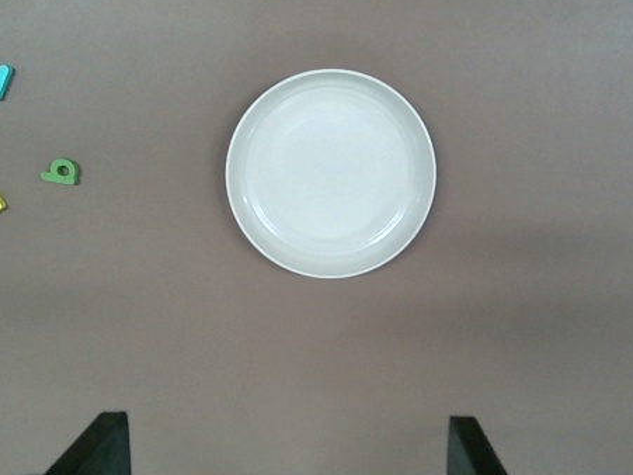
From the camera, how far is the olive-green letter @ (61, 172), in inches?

The olive-green letter @ (61, 172) sits about 20.8 in away.

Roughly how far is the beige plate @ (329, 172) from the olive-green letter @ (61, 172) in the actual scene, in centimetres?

I get 26.3 cm.

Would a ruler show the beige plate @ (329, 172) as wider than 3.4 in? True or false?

True

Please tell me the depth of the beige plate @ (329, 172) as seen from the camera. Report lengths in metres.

It's roughly 0.529 m from the lens.

